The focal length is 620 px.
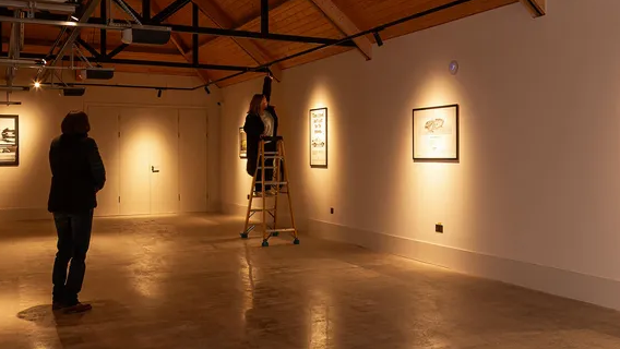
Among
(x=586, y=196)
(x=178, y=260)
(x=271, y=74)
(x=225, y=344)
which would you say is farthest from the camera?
(x=271, y=74)

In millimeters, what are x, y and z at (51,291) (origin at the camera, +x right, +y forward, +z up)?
(-2599, 6597, -1186)

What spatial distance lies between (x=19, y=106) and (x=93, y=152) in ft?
29.5

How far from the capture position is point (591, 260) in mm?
5452

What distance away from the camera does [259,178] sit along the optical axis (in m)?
10.6

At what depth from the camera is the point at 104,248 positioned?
9.45 metres

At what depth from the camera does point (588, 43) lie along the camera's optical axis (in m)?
5.43

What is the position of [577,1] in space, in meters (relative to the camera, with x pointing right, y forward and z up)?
(2.47, 5.52, 1.60)

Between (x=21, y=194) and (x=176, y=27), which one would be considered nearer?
(x=176, y=27)

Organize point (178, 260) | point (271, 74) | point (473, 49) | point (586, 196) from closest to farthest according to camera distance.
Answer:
point (586, 196) < point (473, 49) < point (178, 260) < point (271, 74)

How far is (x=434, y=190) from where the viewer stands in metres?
7.58

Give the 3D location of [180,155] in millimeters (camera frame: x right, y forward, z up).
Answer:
(-3002, 14903, 452)

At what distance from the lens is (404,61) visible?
8113mm

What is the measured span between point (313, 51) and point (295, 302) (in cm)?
531

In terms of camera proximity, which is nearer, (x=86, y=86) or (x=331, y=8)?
(x=331, y=8)

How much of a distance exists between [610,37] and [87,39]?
36.9 feet

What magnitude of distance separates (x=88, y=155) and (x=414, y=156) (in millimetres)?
4018

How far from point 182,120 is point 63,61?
2.92m

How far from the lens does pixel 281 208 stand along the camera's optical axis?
459 inches

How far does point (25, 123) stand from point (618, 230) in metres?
12.1

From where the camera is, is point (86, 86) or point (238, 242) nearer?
point (238, 242)

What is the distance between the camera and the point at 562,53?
5.69 meters

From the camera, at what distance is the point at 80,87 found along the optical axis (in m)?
11.8
